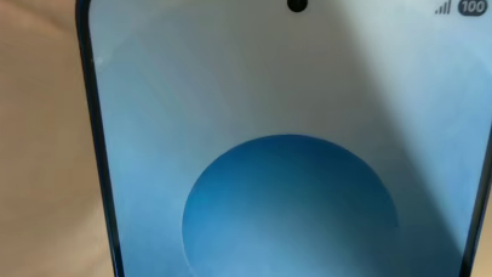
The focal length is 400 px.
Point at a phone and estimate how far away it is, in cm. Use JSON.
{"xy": [299, 86], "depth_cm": 7.1}
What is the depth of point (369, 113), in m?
0.072
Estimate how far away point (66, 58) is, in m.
0.236
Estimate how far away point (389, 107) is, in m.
0.072
